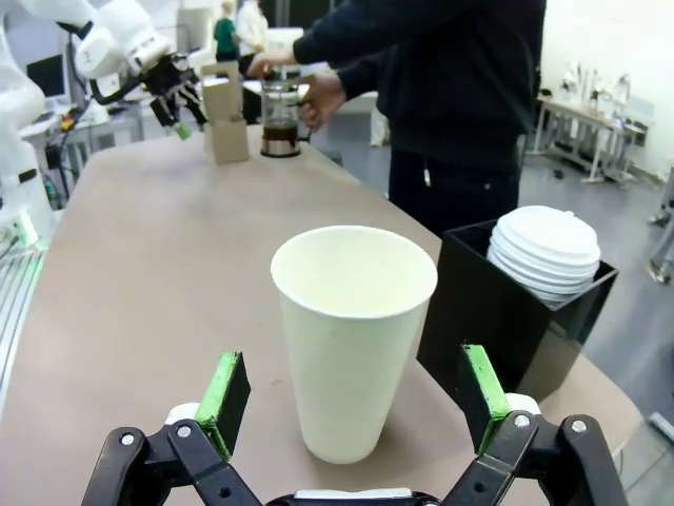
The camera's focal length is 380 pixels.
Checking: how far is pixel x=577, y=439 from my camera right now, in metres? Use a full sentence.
The z-distance from the camera to pixel x=577, y=439 is 0.076 metres.
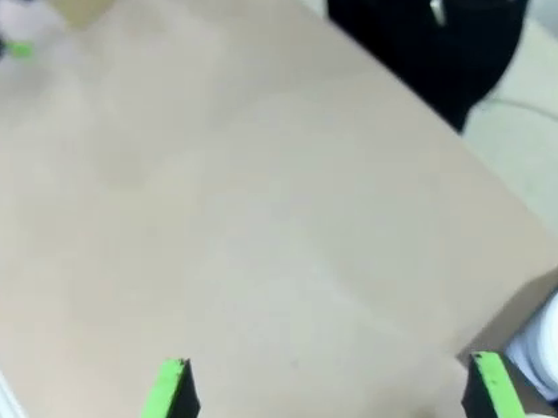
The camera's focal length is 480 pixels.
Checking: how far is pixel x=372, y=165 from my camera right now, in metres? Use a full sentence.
The z-distance from the camera to pixel x=372, y=165 is 0.538 metres.
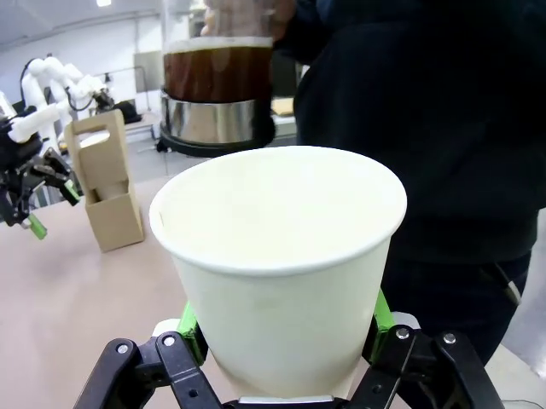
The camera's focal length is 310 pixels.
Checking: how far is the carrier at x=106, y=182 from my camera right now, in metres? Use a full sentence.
The z-distance from the camera to the carrier at x=106, y=182 is 0.536 metres.
